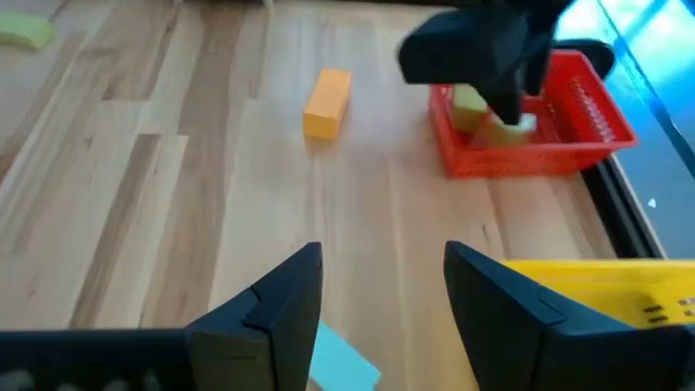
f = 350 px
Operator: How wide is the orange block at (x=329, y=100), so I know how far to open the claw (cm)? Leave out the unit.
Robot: 3.2
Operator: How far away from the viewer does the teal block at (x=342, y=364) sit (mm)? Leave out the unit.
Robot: 216
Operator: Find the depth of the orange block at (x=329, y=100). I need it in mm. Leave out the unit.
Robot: 306
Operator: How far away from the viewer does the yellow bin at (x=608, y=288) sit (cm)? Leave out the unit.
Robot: 25.1
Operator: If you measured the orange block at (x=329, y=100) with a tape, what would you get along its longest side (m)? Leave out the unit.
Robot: 0.068
